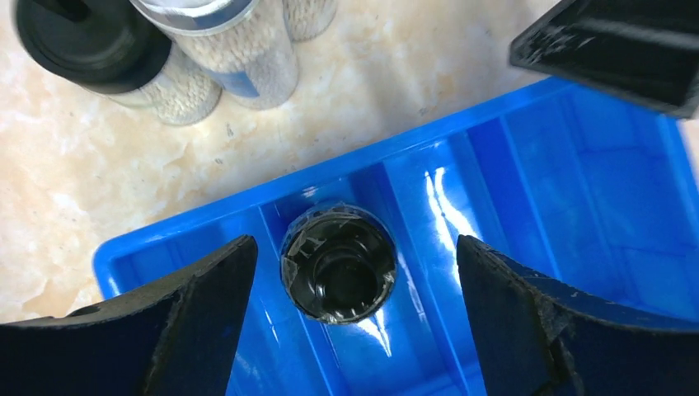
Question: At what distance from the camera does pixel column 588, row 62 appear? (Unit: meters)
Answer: It's roughly 0.14 m from the lens.

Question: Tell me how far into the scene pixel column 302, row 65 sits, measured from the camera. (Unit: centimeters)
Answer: Close to 28 cm.

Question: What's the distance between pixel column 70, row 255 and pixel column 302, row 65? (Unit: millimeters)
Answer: The distance is about 231 mm.

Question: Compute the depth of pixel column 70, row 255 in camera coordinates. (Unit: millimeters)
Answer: I'd say 271 mm.

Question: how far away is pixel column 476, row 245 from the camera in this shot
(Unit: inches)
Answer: Estimated at 5 in.

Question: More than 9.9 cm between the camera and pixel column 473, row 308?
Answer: yep

